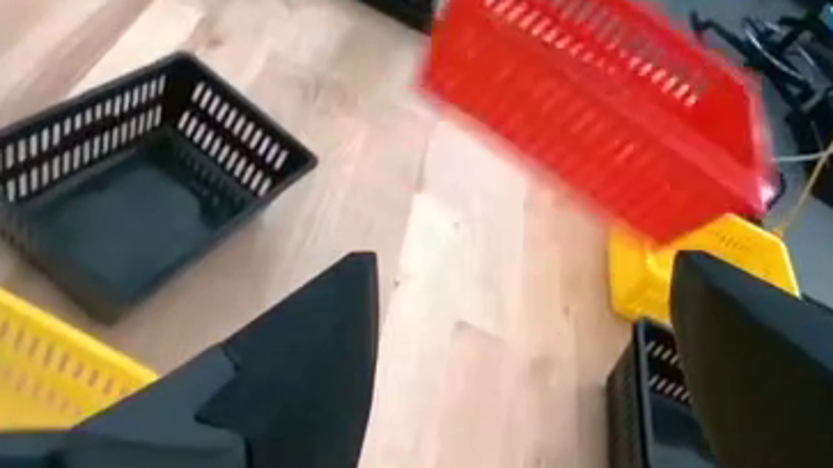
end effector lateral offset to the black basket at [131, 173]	8.0 inches to the left
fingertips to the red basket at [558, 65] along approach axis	6.5 inches
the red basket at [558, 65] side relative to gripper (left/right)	right
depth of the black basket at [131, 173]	17.2 inches
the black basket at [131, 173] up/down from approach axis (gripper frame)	4.3 inches down
